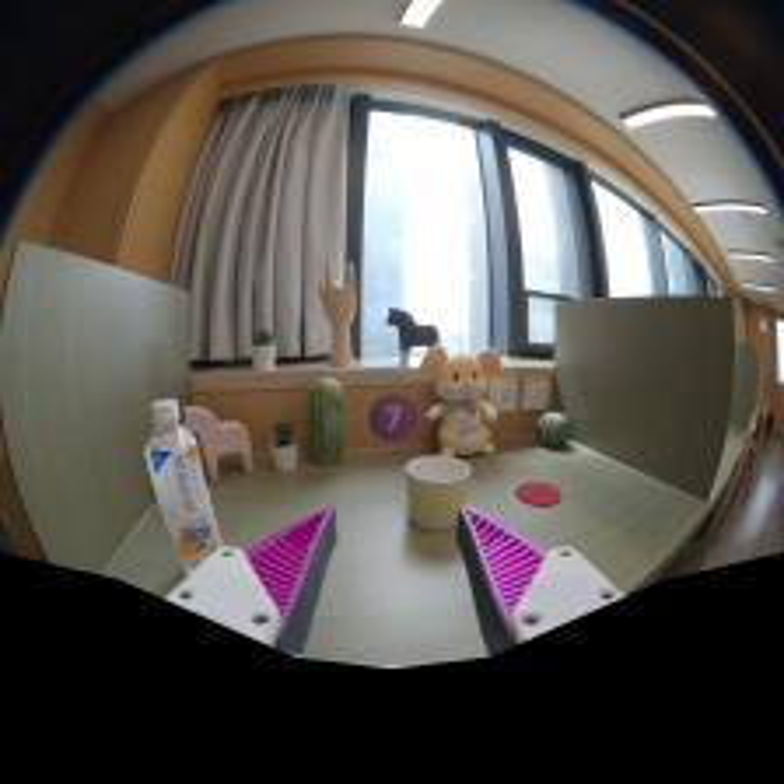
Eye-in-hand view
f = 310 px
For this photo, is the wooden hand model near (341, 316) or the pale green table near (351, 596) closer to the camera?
The pale green table is closer to the camera.
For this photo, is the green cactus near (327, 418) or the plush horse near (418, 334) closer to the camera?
The green cactus is closer to the camera.
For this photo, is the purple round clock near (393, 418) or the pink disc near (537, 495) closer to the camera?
The pink disc is closer to the camera.
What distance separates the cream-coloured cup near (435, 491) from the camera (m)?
That's 0.394 metres.
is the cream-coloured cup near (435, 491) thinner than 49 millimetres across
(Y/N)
N
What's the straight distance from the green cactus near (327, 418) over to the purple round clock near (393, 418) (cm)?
Just about 18.5 centimetres.
